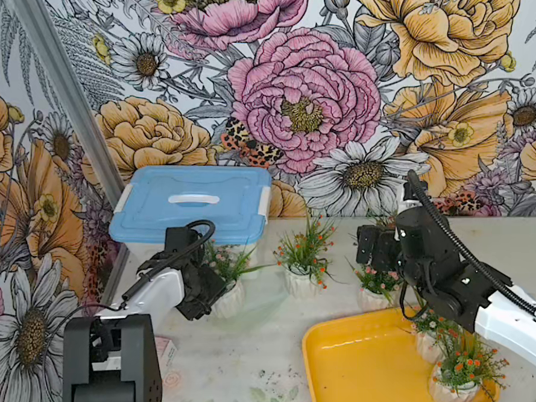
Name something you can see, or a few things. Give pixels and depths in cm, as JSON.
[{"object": "yellow plastic tray", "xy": [367, 376], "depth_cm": 94.7}]
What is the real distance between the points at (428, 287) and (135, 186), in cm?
77.8
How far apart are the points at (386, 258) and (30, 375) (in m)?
0.701
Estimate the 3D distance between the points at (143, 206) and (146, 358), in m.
0.593
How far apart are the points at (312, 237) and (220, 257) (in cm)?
20.1
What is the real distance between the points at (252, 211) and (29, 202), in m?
0.420
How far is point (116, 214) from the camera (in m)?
1.005
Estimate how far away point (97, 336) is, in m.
0.545
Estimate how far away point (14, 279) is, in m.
0.818
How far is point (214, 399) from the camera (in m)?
0.919
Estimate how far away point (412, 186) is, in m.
0.708
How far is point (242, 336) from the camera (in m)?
1.016
